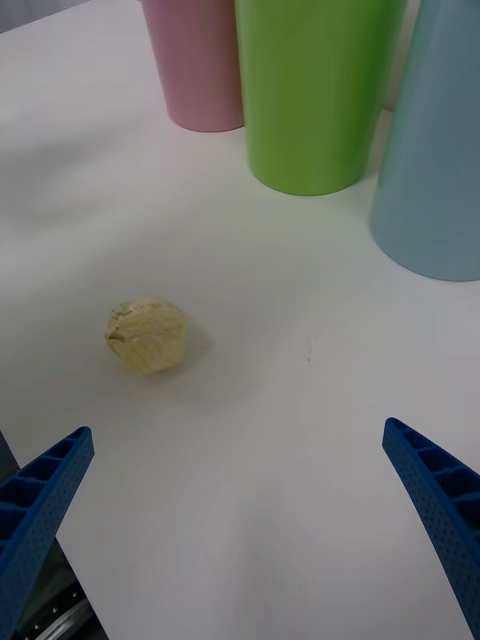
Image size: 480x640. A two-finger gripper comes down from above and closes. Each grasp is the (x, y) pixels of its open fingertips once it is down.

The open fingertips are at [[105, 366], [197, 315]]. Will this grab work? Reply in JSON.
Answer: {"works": true}

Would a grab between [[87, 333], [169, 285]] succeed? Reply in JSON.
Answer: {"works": false, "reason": "slips"}

